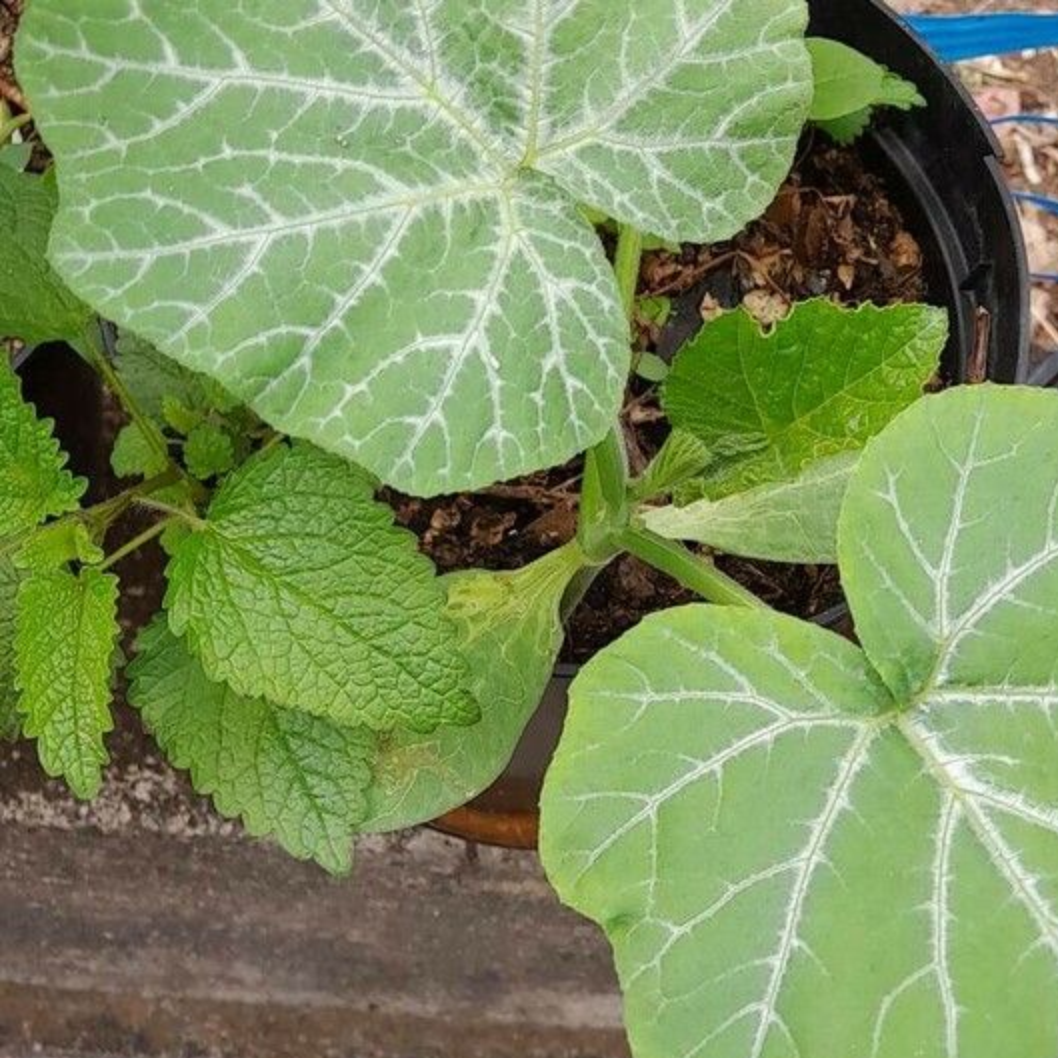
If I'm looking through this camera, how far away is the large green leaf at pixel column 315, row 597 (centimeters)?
The camera is 74.6 cm from the large green leaf at pixel column 315, row 597.
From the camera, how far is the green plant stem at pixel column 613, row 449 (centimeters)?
76.8 cm.
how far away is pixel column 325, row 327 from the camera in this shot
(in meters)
Its depth is about 0.679 m.
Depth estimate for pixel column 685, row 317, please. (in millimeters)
919 mm.
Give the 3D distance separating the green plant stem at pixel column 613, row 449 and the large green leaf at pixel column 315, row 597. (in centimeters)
About 10.5 cm, straight-line.
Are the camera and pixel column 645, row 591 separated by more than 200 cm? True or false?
false
